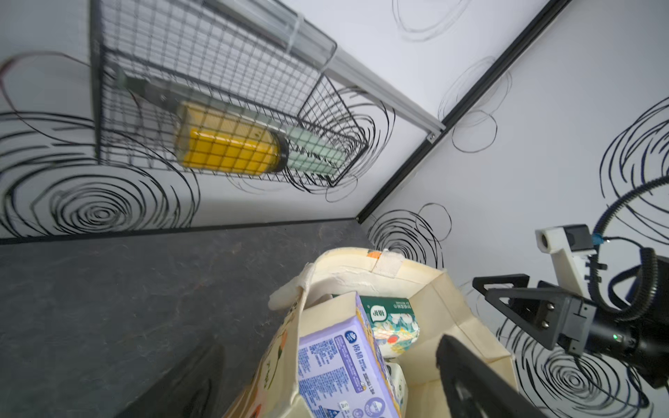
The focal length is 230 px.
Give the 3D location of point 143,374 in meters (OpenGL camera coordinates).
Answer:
(-0.266, -0.214, -0.328)

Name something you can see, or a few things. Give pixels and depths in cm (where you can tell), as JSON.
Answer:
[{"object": "canvas bag", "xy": [437, 304], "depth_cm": 35.7}, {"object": "wire basket", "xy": [216, 72]}]

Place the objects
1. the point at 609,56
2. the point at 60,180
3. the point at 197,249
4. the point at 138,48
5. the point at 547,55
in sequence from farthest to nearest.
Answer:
the point at 547,55, the point at 609,56, the point at 197,249, the point at 60,180, the point at 138,48

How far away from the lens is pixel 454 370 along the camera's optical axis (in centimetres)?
8.2

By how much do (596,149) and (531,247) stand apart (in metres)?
0.247

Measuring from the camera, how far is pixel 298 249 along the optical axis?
2.127 feet

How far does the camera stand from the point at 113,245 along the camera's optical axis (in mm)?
407

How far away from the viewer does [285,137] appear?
0.906ft

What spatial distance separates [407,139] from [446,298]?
1.660 feet

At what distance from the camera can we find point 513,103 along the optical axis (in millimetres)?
637

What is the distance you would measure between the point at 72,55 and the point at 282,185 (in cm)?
39.2

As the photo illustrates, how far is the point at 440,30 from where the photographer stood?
47.2 cm

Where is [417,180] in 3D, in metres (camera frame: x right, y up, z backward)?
(0.302, 0.102, -0.821)

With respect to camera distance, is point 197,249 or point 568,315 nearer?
point 568,315

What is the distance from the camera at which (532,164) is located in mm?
609

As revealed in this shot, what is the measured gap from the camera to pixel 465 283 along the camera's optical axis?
0.719 metres

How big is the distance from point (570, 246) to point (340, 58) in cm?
40.4

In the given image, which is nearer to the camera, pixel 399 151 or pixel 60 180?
pixel 60 180
